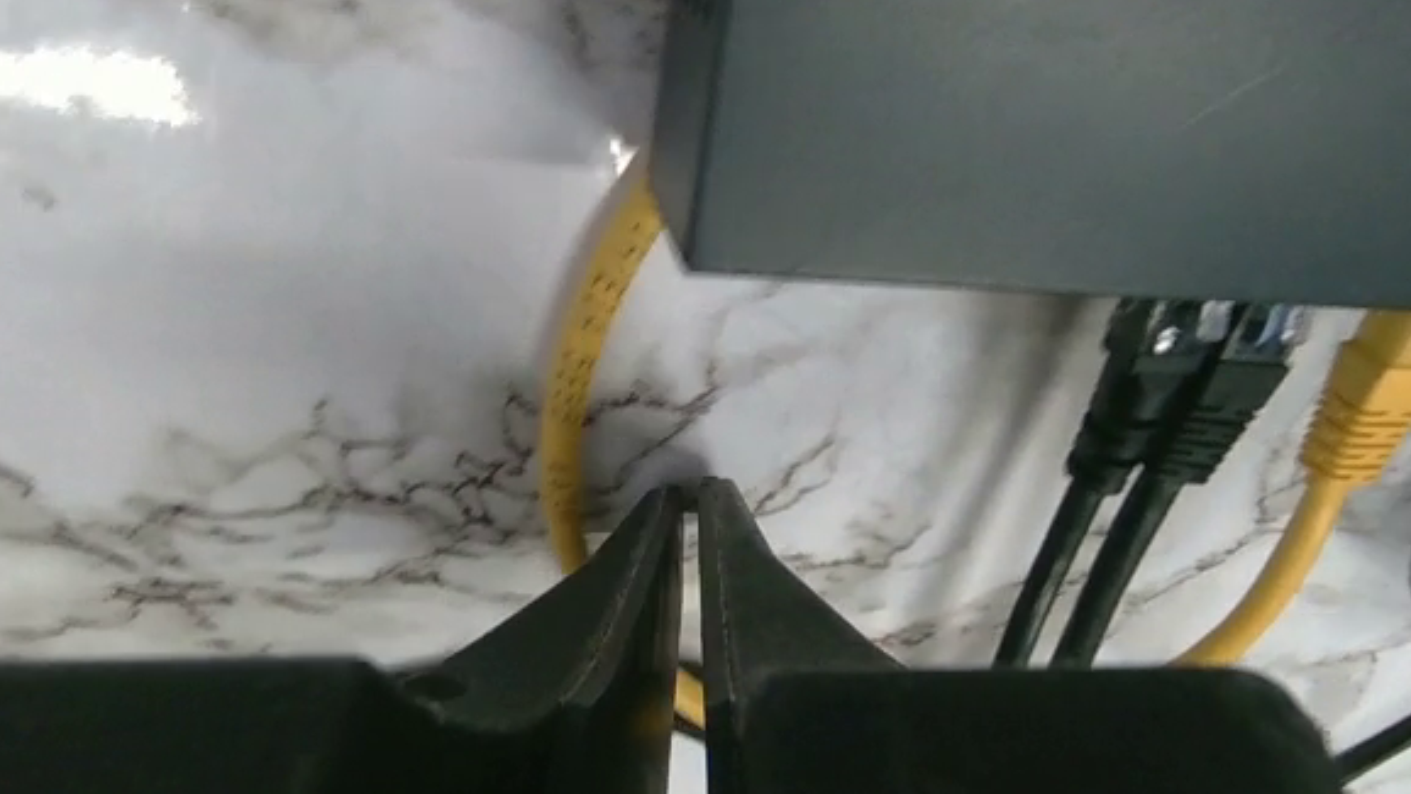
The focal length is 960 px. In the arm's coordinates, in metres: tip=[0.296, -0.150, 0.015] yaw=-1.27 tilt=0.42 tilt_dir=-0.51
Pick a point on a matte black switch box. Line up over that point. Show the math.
Matte black switch box: pixel (1036, 30)
Going straight down, the gripper lands at: (680, 486)
Offset right in the image ≈ 0.028 m
Offset up in the image ≈ 0.075 m
Image right, in the arm's axes = (cos(yaw), sin(yaw)) = (cos(-1.27), sin(-1.27)) = (0.296, -0.955)
Image up, in the arm's axes = (-sin(yaw), cos(yaw)) = (0.955, 0.296)
Move = offset right × image right + offset up × image up = 0.028 × (0.296, -0.955) + 0.075 × (0.955, 0.296) = (0.080, -0.005) m
Target = tip + move = (0.296, -0.150) + (0.080, -0.005) = (0.376, -0.155) m
Distance to move = √(0.080² + (-0.005)²) = 0.080 m
Lined up before the move (within 0.02 m)? 0.080 ≥ 0.02, so no
